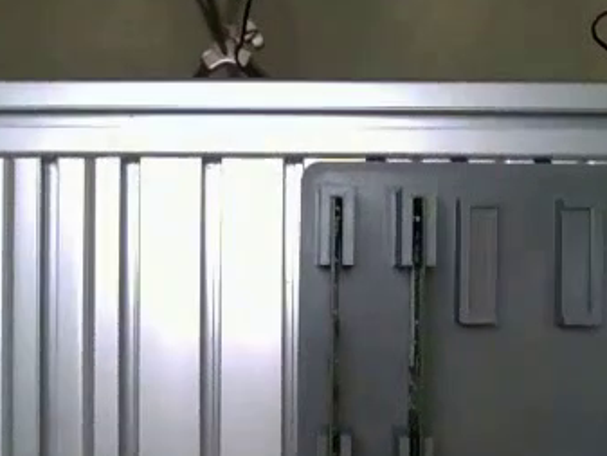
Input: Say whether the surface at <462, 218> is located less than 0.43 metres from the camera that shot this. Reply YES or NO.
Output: YES
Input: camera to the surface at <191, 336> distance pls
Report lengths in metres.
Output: 0.34 metres
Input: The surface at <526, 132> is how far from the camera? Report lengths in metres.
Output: 0.35 metres
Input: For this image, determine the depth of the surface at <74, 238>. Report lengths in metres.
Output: 0.34 metres
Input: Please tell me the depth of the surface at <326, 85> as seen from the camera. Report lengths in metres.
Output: 0.35 metres
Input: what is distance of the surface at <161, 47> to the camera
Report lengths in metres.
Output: 1.23 metres
